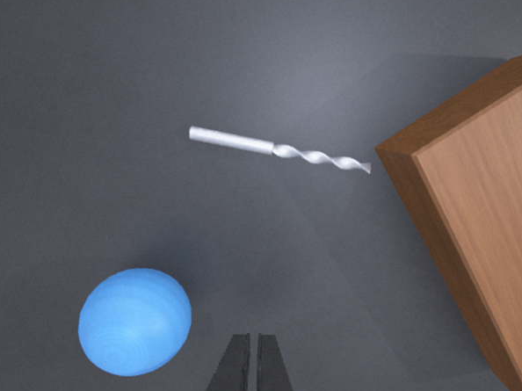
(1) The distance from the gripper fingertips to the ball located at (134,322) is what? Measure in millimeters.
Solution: Around 48 mm to the ball located at (134,322).
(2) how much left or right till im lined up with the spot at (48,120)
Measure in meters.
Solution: Probably 0.075 m left.
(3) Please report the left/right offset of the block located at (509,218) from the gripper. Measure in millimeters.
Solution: 80 mm right, more or less.
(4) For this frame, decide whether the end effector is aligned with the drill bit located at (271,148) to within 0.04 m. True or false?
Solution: False.
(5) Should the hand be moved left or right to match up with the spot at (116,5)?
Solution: Hmm, left.
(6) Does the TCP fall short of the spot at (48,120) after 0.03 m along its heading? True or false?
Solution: False.
